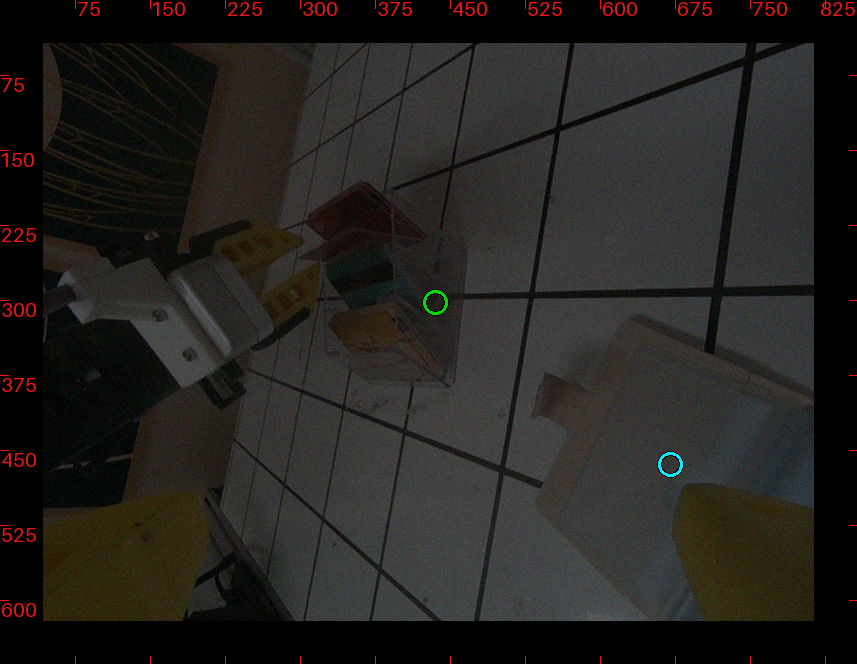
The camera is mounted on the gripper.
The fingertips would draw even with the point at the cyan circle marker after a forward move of eight centimetres.
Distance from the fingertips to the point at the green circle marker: twenty-four centimetres.
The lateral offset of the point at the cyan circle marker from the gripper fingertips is nine centimetres right.
